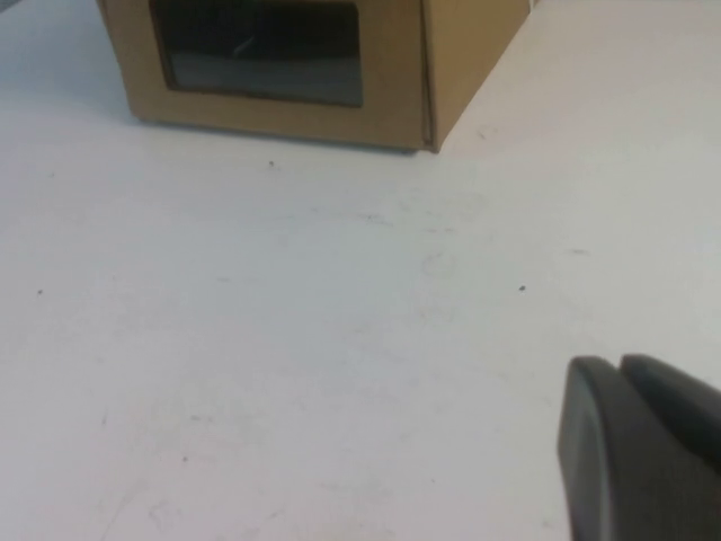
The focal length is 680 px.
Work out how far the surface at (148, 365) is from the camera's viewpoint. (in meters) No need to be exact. 0.36 meters
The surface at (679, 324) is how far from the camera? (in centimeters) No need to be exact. 34 centimeters
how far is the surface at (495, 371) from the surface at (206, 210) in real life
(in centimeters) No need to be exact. 24 centimeters
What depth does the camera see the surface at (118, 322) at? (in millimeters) 388 millimeters
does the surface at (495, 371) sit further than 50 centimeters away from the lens No
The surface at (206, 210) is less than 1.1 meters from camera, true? Yes
